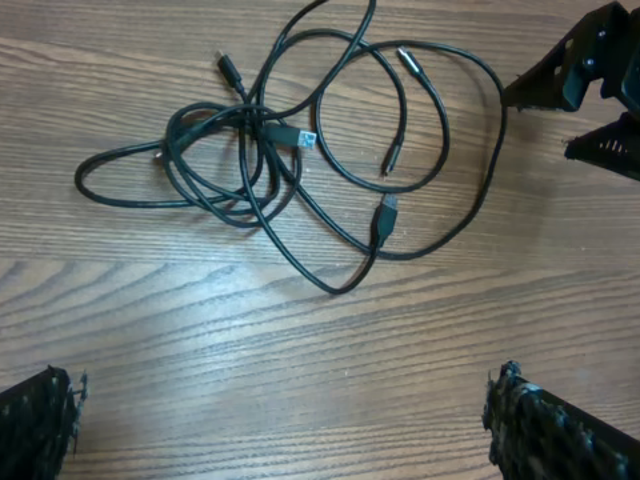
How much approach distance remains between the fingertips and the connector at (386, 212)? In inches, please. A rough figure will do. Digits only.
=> 10
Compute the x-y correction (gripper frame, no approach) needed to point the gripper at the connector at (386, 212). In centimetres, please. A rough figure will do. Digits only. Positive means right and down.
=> [8, 6]
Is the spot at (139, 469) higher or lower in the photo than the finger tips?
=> lower
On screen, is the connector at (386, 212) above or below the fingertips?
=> above
